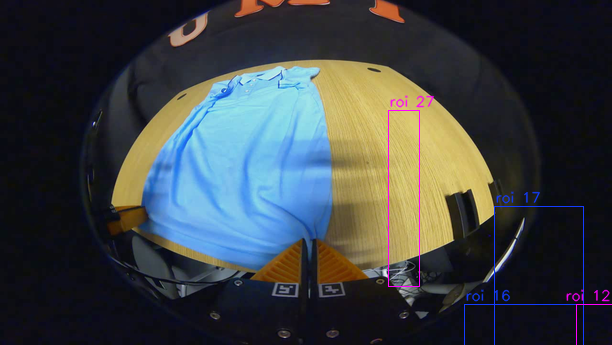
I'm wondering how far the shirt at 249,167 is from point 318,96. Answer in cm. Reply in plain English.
Around 20.6 cm.
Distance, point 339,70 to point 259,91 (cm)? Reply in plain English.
Roughly 28.3 cm in a straight line.
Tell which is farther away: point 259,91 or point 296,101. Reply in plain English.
Point 259,91 is further away.
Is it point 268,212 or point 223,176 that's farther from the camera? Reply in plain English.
It would be point 223,176.
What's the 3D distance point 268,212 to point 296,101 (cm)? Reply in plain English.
Close to 22.6 cm.
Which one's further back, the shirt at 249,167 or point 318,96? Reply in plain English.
Point 318,96, I'd say.
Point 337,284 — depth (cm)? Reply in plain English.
Somewhere near 6.5 cm.
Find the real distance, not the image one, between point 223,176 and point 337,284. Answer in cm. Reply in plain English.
About 18.1 cm.
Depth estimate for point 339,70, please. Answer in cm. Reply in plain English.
37.6 cm.
